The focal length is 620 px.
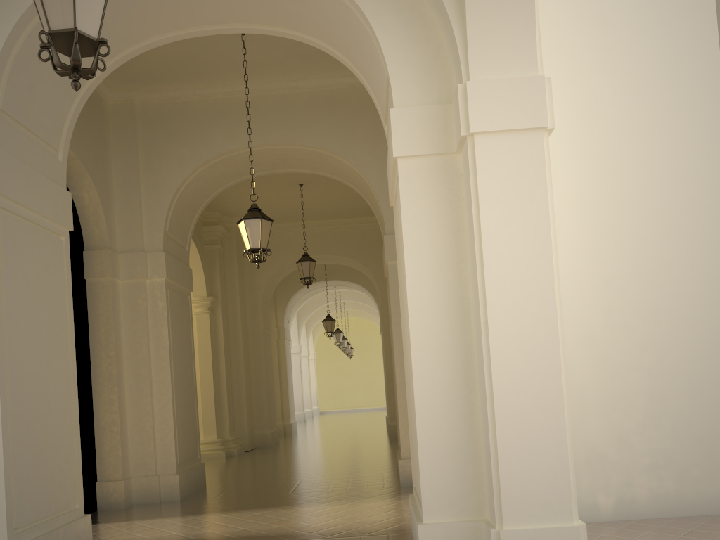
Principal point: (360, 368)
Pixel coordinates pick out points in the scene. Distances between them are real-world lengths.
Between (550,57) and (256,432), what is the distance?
13.8m

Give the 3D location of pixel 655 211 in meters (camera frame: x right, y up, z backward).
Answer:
(3.20, 1.69, -6.66)

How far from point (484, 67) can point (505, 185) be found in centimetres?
97

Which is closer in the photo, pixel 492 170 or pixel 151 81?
pixel 492 170

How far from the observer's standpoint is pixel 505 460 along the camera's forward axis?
485cm

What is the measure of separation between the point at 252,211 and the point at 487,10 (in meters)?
4.21

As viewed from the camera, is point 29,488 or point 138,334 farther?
point 138,334

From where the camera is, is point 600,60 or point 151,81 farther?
point 151,81

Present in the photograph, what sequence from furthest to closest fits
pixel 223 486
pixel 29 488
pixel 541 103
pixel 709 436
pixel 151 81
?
pixel 223 486 → pixel 151 81 → pixel 709 436 → pixel 29 488 → pixel 541 103

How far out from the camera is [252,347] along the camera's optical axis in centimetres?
1842

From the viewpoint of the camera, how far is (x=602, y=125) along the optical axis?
6699 millimetres

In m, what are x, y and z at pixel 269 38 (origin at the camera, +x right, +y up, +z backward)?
(-1.27, 4.65, -8.67)

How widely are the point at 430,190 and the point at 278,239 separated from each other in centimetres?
1370

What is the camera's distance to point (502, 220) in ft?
16.1

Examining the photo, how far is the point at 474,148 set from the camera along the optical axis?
16.2 feet

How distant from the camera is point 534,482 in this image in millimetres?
4836

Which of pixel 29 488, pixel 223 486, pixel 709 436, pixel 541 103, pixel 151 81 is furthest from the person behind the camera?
pixel 223 486

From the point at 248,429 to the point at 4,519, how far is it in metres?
12.1

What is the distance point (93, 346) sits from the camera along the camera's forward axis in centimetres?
952

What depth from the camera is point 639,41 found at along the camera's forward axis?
671cm

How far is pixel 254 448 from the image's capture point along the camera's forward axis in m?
18.1

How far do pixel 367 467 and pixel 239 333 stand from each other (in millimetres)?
6917

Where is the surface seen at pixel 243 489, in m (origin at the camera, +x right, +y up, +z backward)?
(-2.00, -2.07, -10.56)
